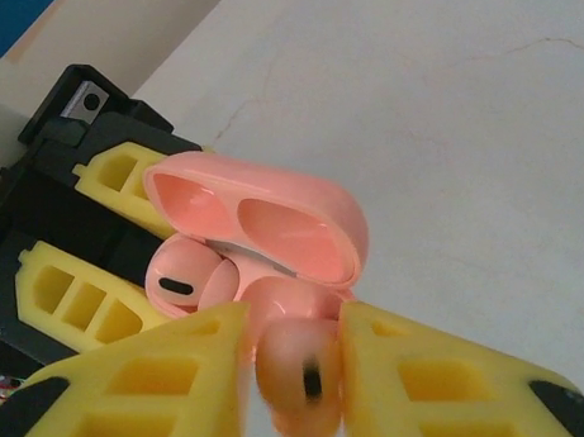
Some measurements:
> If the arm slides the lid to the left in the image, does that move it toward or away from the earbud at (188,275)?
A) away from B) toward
B
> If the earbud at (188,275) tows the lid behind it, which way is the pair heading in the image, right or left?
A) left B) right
A
